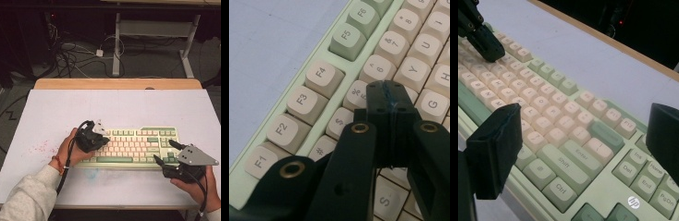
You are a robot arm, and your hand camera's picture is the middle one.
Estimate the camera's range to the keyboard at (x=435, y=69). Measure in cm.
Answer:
The keyboard at (x=435, y=69) appears at a camera distance of 11.1 centimetres.
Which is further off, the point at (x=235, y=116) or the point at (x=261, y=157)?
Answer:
Between the point at (x=235, y=116) and the point at (x=261, y=157), the greater distance from the camera belongs to the point at (x=235, y=116).
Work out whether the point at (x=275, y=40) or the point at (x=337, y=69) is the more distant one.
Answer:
Comparing how far the point at (x=275, y=40) and the point at (x=337, y=69) are from the camera, the farther is the point at (x=275, y=40).
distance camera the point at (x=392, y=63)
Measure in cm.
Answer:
The z-distance from the camera to the point at (x=392, y=63) is 11.4 centimetres.
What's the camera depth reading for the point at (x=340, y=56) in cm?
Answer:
The point at (x=340, y=56) lies at roughly 12.9 centimetres from the camera.
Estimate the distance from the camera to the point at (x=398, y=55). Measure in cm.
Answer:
The z-distance from the camera to the point at (x=398, y=55) is 11.5 centimetres.
